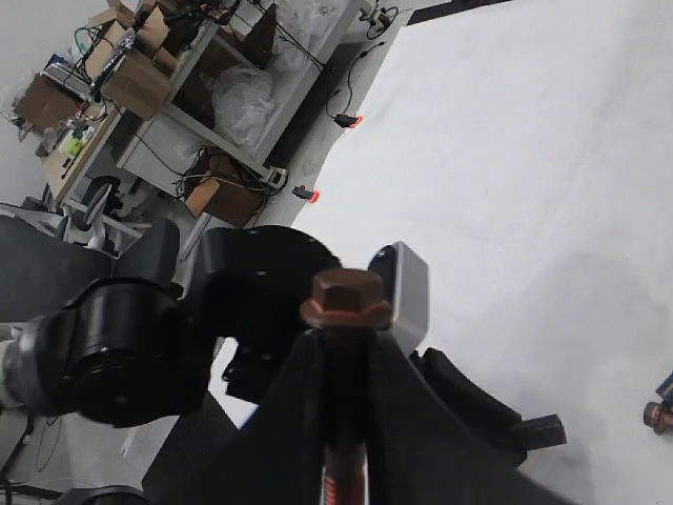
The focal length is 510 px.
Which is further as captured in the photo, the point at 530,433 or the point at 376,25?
the point at 376,25

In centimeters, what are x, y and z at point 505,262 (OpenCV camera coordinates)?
(14.1, 2.8, 45.2)

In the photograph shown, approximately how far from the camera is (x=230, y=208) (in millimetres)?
2337

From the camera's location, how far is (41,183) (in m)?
3.391

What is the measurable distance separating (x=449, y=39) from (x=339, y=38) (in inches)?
70.95

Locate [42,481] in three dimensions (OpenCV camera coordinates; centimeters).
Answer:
(-160.6, 133.5, 275.6)

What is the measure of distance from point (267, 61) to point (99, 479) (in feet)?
6.898

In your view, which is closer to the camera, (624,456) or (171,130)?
(624,456)

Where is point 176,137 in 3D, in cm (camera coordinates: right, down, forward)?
(-78.4, -43.3, 241.1)

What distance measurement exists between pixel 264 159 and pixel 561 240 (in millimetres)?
2078

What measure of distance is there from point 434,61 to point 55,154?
2938 millimetres

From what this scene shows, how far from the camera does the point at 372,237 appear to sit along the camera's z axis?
1.963 ft

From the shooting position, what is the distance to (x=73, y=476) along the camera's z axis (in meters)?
2.518

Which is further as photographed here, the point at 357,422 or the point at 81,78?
the point at 81,78

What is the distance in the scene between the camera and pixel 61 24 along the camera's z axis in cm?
320.3

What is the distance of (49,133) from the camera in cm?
325.9

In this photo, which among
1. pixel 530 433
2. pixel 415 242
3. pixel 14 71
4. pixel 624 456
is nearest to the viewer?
pixel 530 433

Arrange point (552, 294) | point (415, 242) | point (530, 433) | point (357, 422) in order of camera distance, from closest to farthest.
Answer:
point (357, 422) < point (530, 433) < point (552, 294) < point (415, 242)

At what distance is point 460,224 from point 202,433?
16.43 inches

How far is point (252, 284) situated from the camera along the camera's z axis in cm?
22.9

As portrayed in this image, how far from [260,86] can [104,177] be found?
3.462 ft

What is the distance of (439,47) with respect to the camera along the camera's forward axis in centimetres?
69.0

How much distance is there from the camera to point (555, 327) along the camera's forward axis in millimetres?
391
